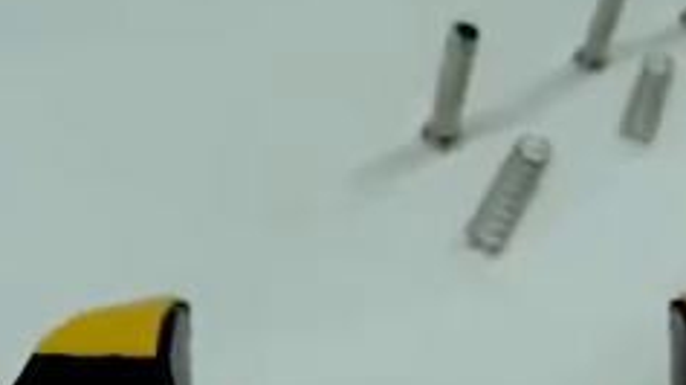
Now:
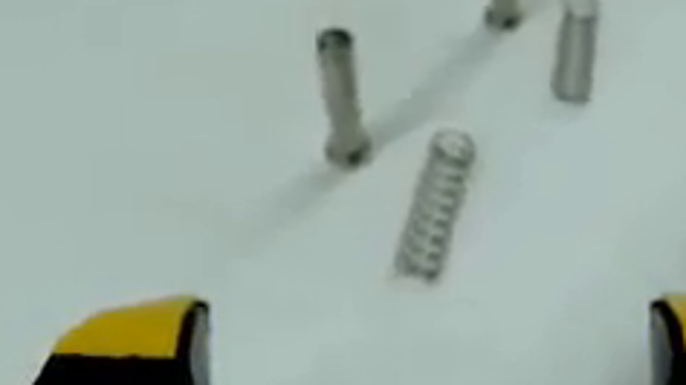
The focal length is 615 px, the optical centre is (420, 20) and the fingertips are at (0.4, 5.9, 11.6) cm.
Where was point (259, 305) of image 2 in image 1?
[333, 256]
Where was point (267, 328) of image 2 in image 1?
[338, 278]
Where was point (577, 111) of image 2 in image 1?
[641, 150]
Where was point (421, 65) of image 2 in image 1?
[515, 82]
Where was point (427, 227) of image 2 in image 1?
[498, 210]
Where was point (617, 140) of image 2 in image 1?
[670, 181]
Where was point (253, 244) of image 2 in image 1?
[343, 196]
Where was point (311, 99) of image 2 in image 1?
[421, 81]
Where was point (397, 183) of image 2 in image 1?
[479, 171]
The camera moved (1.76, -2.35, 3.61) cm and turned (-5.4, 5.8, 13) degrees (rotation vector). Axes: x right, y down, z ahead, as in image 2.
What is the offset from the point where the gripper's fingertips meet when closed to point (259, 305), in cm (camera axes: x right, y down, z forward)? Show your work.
Same point in image 1: (333, 256)
Lens distortion: too large to triangulate
Depth by eye ≈ 17.6 cm
Right of the camera ≈ -5.1 cm
Down from the camera ≈ 9.1 cm
Offset = (right, down, depth) − fingertips = (-5.1, 9.1, 17.6) − (0.4, 5.9, 11.6) = (-5.5, 3.2, 6.0) cm
Is that point where the fingertips would close? no
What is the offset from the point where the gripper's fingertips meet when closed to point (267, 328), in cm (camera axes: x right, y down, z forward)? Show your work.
Same point in image 1: (338, 278)
Lens distortion: too large to triangulate
Depth by eye ≈ 17.0 cm
Right of the camera ≈ -4.7 cm
Down from the camera ≈ 9.6 cm
Offset = (right, down, depth) − fingertips = (-4.7, 9.6, 17.0) − (0.4, 5.9, 11.6) = (-5.1, 3.7, 5.4) cm
Is that point where the fingertips would close? no
